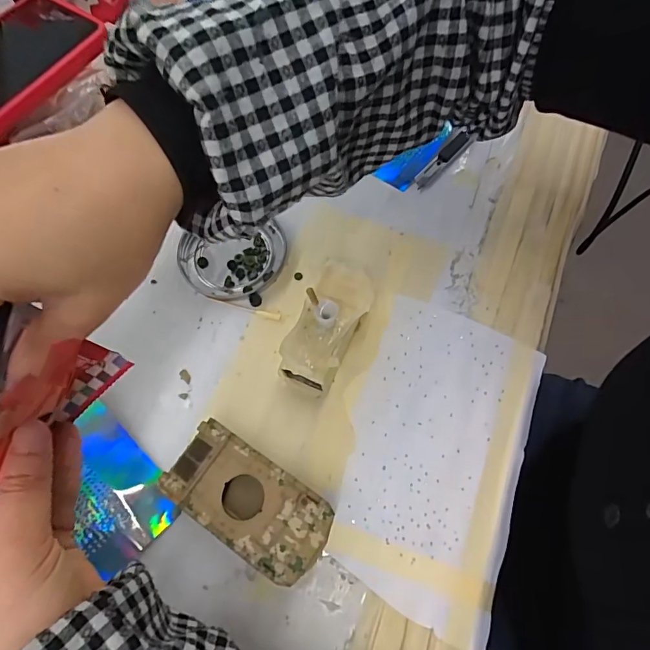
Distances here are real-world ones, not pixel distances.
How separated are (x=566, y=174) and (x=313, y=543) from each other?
0.321 metres

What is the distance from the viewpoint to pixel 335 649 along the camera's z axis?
248 millimetres

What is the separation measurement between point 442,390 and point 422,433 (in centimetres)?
3.2

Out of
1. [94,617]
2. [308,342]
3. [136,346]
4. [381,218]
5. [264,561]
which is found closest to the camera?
[94,617]

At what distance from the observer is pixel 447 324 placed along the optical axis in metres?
0.314

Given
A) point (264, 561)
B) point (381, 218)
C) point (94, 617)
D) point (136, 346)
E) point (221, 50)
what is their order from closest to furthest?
point (221, 50), point (94, 617), point (264, 561), point (136, 346), point (381, 218)

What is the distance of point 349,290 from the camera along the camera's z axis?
0.952 ft

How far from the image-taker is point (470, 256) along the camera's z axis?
0.333m

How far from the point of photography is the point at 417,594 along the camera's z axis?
0.830ft

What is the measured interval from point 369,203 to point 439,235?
60mm

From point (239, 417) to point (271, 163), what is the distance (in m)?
0.177

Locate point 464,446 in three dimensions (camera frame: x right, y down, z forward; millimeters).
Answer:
(88, 77, 283)

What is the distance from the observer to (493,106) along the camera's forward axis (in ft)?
0.799

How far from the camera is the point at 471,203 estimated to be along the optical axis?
351 mm

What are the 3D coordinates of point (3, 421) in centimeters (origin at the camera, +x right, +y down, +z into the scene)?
(-13.1, 4.0, 18.2)

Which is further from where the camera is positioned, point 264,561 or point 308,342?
point 308,342

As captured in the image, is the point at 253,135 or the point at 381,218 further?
the point at 381,218

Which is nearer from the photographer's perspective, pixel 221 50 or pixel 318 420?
pixel 221 50

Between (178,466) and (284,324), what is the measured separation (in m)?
0.116

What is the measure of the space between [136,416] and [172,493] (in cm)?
6.4

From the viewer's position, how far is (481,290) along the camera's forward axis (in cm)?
32.4

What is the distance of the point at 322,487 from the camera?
0.912ft

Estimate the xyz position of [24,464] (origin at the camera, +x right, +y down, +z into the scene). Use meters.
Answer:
(-0.133, 0.062, 0.197)
